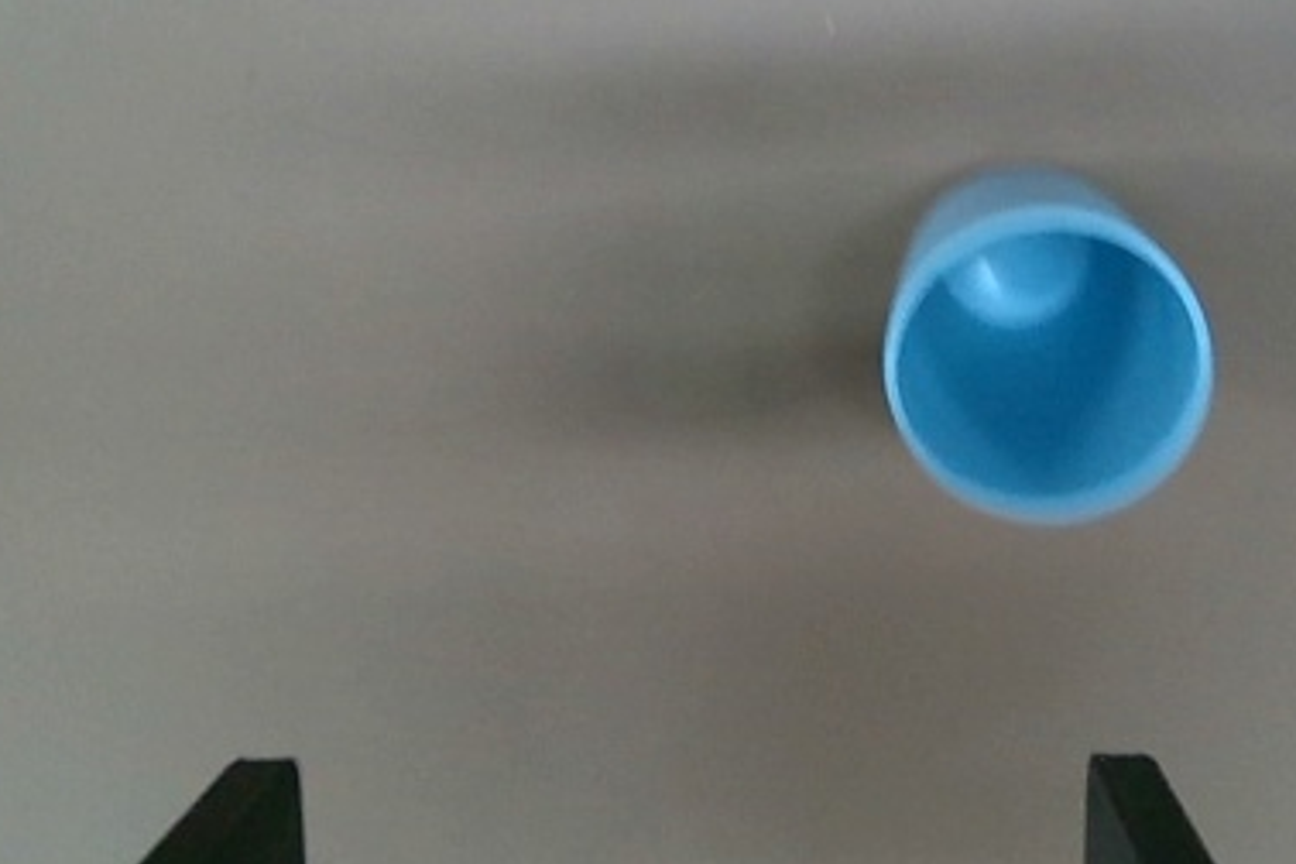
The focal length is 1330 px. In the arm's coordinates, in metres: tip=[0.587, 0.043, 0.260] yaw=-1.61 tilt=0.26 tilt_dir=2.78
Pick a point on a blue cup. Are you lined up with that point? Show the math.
Blue cup: pixel (1050, 344)
Where the gripper would land: (820, 199)
Offset right in the picture ≈ 0.073 m
Offset up in the picture ≈ -0.044 m
Picture right, in the arm's axes = (cos(yaw), sin(yaw)) = (cos(-1.61), sin(-1.61)) = (-0.039, -0.999)
Picture up, in the arm's axes = (-sin(yaw), cos(yaw)) = (0.999, -0.039)
Move = offset right × picture right + offset up × picture up = 0.073 × (-0.039, -0.999) + (-0.044) × (0.999, -0.039) = (-0.047, -0.071) m
Goal = tip + move = (0.587, 0.043) + (-0.047, -0.071) = (0.540, -0.028) m
Length of the move = √((-0.047)² + (-0.071)²) = 0.085 m
Lined up (within 0.02 m)? 0.085 ≥ 0.02, so no
